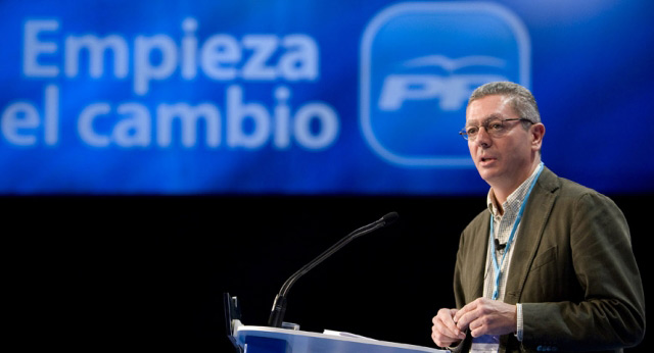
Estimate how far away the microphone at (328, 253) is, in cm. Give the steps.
Edges: (268, 325), (393, 212)
True size across the view ≈ 37.2 cm
Size in pixels = √((393 - 268)² + (325 - 212)²) = 169 px
Focal length ≈ 2460 px
Distance from the camera = focal length × true size / size in pixels = 2460 × 37.2 / 169 = 541.5 cm
